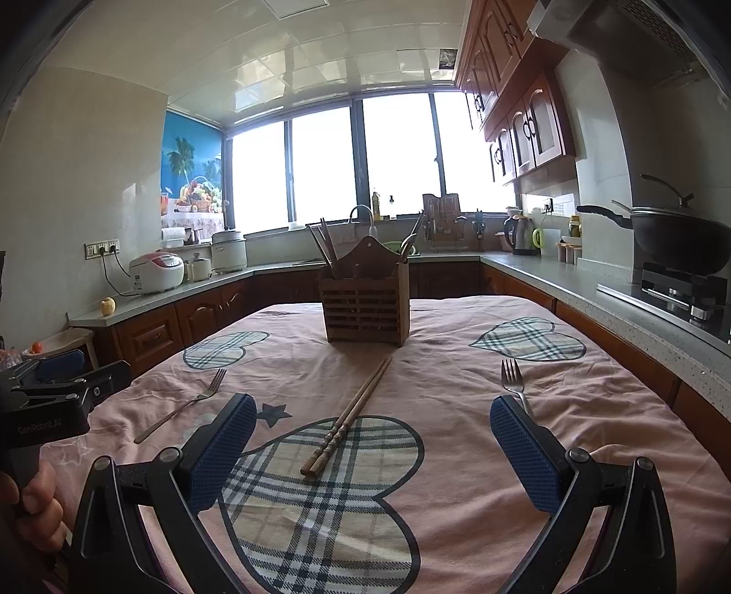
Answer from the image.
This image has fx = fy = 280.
Tell me the distance from the viewpoint to the chopsticks seen at (x=350, y=416). Give it in mm. Answer in JSON. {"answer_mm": 262}
Camera-to-point (x=274, y=431) range? Give it in mm. Answer in JSON. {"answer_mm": 248}
Out of point (x=298, y=233) and point (x=257, y=400), which one is the farther away? Answer in JSON. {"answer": "point (x=298, y=233)"}
Determine whether point (x=457, y=223) or point (x=297, y=259) is closer to the camera. Answer in JSON. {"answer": "point (x=457, y=223)"}
I want to know how far point (x=224, y=395) is from the camera. Give it in mm. Answer in JSON. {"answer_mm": 311}
How far away does point (x=260, y=257) sit from the point where this was shot? Give it in mm. Answer in JSON. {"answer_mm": 2185}
